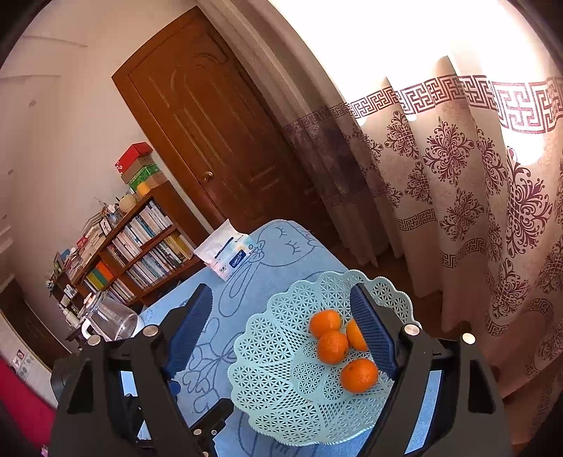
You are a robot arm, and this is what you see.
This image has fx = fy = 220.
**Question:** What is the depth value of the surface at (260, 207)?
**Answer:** It's about 1.472 m away.

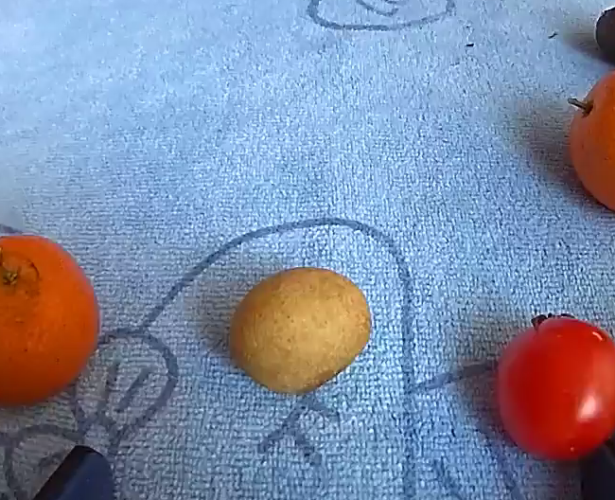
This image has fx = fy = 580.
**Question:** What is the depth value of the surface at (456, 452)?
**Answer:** It's about 0.108 m away.

